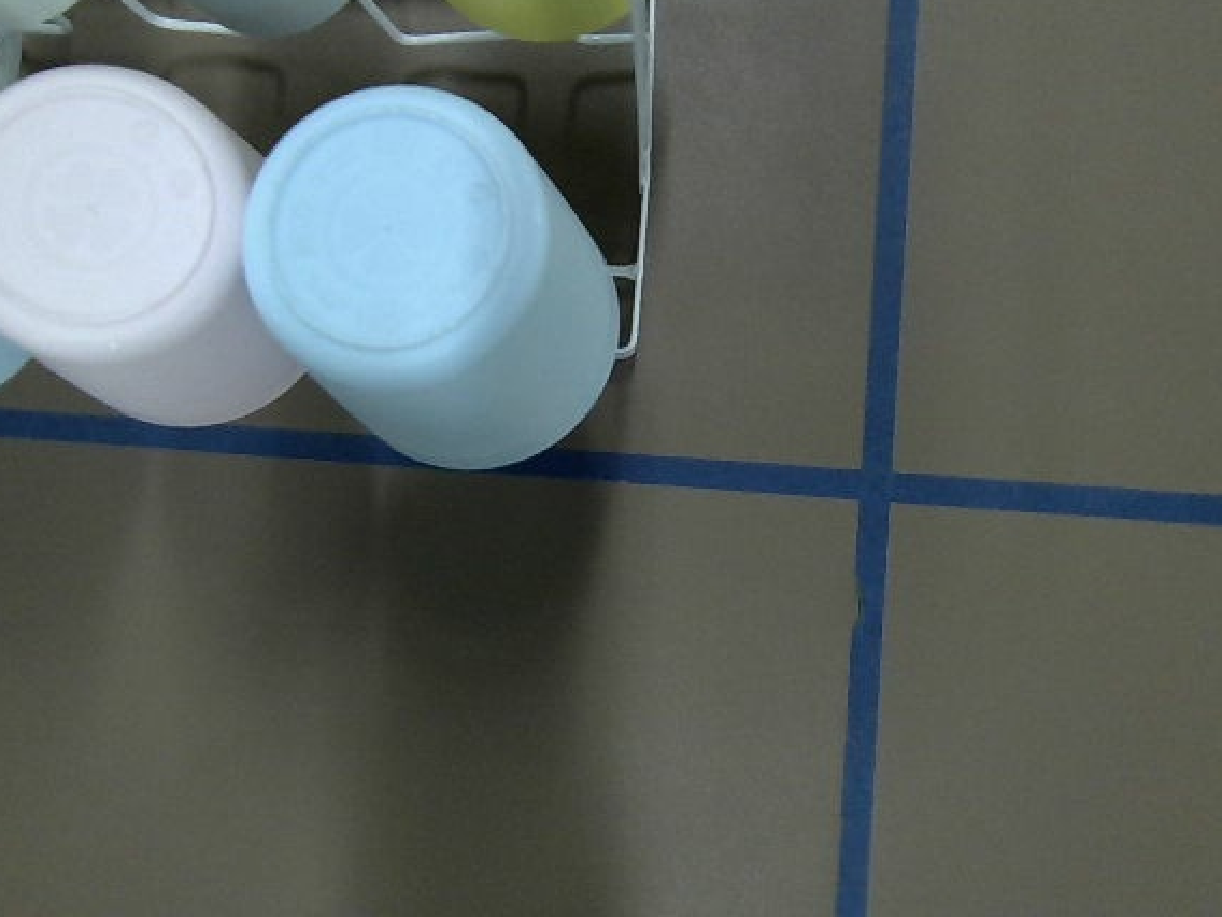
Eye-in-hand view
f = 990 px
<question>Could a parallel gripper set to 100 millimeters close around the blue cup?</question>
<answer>yes</answer>
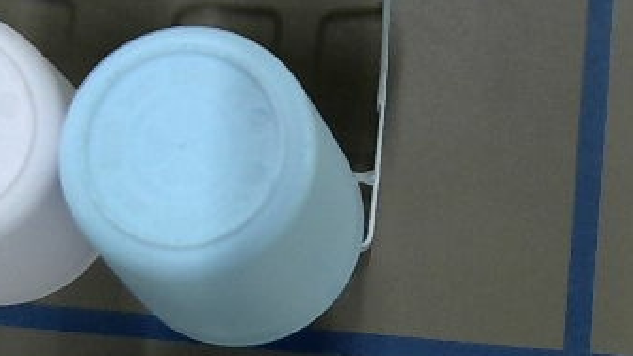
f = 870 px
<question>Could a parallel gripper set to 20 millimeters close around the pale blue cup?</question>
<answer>no</answer>
